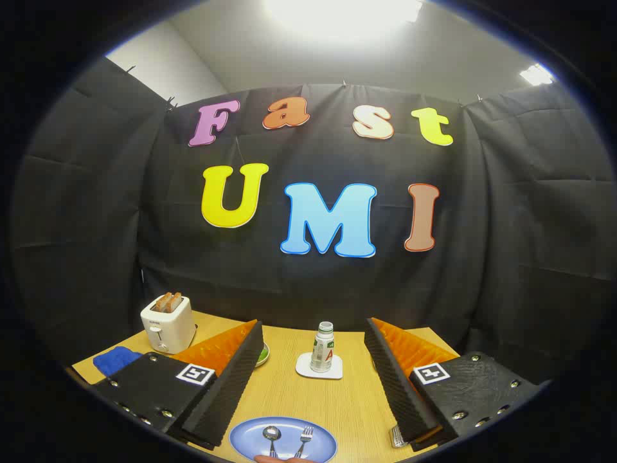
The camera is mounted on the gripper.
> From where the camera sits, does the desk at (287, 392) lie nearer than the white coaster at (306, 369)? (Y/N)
Y
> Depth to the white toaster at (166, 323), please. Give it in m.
approx. 0.409 m
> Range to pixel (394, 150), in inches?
approx. 28.7 in
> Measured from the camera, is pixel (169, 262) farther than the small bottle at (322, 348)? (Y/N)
Y
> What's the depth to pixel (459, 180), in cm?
approx. 69.3 cm
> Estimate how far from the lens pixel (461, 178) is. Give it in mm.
approx. 690 mm
